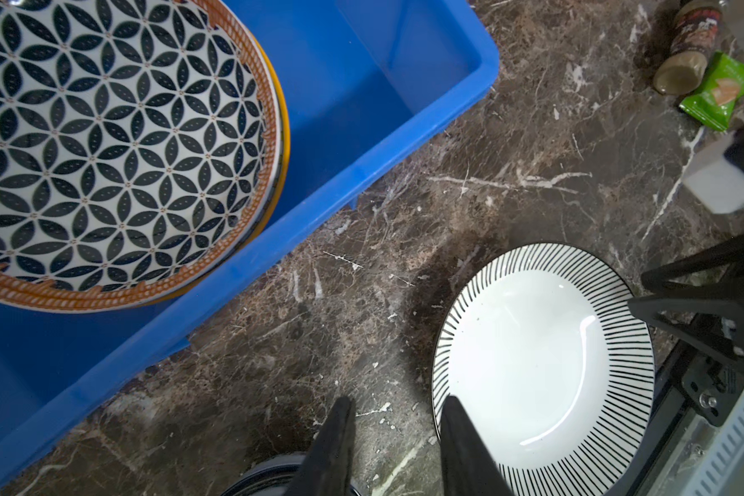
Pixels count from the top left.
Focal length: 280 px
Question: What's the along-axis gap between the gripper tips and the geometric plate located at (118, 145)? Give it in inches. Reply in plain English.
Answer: Along the gripper's pointing direction, the geometric plate located at (118, 145) lies ahead of the fingertips by 5.5 in.

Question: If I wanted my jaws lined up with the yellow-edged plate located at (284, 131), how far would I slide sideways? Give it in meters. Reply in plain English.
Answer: The TCP must translate sideways to align with the yellow-edged plate located at (284, 131), by 0.072 m to the left.

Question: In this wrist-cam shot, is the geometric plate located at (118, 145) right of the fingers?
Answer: No.

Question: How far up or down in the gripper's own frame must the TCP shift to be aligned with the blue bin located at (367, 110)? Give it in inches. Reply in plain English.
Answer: The up/down move of the end effector in its own frame that lines it up with the blue bin located at (367, 110) is 3.2 in up.

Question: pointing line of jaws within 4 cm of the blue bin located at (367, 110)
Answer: No.

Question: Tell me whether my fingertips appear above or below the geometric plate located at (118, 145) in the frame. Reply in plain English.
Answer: The fingertips appear below the geometric plate located at (118, 145) in the frame.

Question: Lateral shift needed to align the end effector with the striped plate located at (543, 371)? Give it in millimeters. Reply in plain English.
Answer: The lateral move that lines the hand up with the striped plate located at (543, 371) is 134 mm to the right.

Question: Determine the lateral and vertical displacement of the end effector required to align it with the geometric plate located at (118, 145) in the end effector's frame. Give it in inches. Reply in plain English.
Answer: Aligning the claw with the geometric plate located at (118, 145) in the tool frame takes 7.2 in to the left and 2.5 in up.

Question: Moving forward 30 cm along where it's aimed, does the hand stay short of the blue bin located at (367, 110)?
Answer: No.

